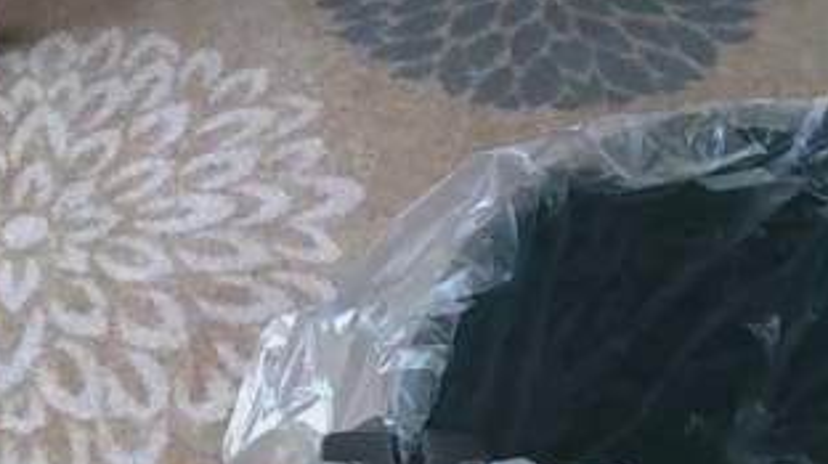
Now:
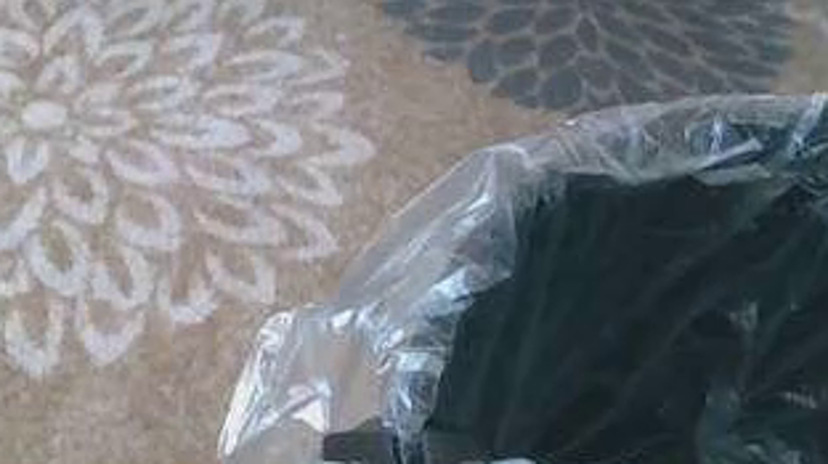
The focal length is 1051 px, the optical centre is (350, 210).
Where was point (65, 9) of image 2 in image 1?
[24, 112]
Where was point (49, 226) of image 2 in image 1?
[52, 349]
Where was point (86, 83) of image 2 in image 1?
[61, 187]
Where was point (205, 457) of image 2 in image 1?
out of view
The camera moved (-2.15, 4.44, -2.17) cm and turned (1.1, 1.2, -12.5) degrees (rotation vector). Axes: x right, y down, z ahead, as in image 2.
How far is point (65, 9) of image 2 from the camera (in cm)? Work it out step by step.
Match in image 1: (24, 112)
Lens distortion: small
Corrected for the turn = (24, 112) rotated by (-1.1, -1.2, 12.5) degrees = (28, 61)
Disparity in y = 61 − 9 = 52 px
Pixels from centre = 61 − 210 = -149 px
Depth = (focal length × move down − pixels from centre × move ahead) / disparity = (1051 × 4.44 − (-149) × (-2.17)) / 52 = (4666.44 − 323.33) / 52 = 4343.11 / 52 = 83.5 cm
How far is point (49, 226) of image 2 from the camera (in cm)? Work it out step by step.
Match in image 1: (52, 349)
Lens distortion: small
Corrected for the turn = (52, 349) rotated by (-1.1, -1.2, 12.5) degrees = (2, 300)
Disparity in y = 300 − 226 = 74 px
Pixels from centre = 300 − 210 = 90 px
Depth = (focal length × move down − pixels from centre × move ahead) / disparity = (1051 × 4.44 − 90 × (-2.17)) / 74 = (4666.44 − (-195.3)) / 74 = 4861.74 / 74 = 65.7 cm
